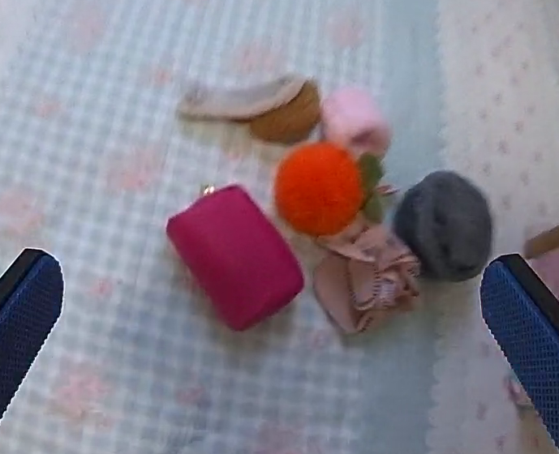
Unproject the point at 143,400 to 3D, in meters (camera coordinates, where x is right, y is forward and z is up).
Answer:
(-0.101, 0.356, -0.136)

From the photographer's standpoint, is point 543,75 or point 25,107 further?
point 543,75

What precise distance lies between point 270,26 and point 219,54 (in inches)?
2.72

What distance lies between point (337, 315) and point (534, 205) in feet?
0.863

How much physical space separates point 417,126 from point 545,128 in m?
0.188

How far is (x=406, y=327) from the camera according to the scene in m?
0.424

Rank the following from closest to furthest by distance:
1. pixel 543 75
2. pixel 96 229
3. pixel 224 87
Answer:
pixel 96 229 → pixel 224 87 → pixel 543 75

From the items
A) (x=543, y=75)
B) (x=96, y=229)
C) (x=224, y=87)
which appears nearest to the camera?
(x=96, y=229)

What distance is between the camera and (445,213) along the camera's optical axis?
0.399m

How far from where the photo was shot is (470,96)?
1.713 feet

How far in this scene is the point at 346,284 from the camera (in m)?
0.418

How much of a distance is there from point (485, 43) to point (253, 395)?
0.488m

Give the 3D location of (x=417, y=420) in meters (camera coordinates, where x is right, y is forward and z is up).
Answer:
(0.117, 0.400, -0.172)

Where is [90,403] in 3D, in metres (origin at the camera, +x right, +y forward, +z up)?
(-0.140, 0.344, -0.139)

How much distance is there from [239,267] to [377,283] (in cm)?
11.5

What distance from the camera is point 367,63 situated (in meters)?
0.500

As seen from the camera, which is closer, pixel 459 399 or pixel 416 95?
pixel 459 399

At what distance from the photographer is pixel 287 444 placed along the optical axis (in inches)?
14.61

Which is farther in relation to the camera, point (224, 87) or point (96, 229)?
point (224, 87)

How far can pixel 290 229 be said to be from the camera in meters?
0.425

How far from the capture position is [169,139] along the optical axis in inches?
16.70

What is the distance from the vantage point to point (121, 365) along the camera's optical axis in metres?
0.359

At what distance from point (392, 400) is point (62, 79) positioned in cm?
40.8
